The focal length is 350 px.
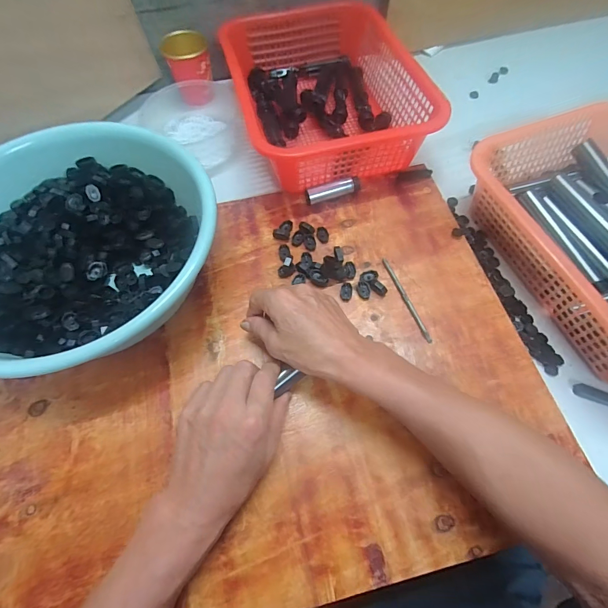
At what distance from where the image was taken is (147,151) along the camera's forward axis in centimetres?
42.9

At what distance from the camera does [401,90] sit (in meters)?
0.507

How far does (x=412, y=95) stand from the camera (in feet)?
1.593

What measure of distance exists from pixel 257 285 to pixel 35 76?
0.424 meters

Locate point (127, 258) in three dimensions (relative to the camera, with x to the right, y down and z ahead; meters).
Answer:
(-0.220, -0.057, 0.434)

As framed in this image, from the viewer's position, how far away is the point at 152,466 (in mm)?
340

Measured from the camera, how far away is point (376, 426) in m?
0.355

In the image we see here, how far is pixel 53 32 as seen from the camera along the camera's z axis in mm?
458

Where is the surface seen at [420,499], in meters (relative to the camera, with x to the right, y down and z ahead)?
(0.108, 0.182, 0.325)

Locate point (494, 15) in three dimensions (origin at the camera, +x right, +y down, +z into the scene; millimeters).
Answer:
(532, -808, 975)

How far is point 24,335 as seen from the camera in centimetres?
36.0

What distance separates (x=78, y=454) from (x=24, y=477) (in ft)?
0.164

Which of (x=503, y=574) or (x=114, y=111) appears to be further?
(x=114, y=111)

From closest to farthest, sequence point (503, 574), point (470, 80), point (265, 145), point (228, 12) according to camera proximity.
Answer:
1. point (265, 145)
2. point (503, 574)
3. point (228, 12)
4. point (470, 80)

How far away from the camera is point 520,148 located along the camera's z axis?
1.468ft

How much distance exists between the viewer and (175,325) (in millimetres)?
404

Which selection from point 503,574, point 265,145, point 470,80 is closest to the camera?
point 265,145

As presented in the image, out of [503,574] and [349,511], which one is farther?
[503,574]

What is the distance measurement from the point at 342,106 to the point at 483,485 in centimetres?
53.8

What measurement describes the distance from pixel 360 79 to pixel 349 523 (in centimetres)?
63.3

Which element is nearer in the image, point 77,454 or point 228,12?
point 77,454

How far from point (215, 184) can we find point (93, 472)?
1.310ft

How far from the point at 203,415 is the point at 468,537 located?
0.260 m
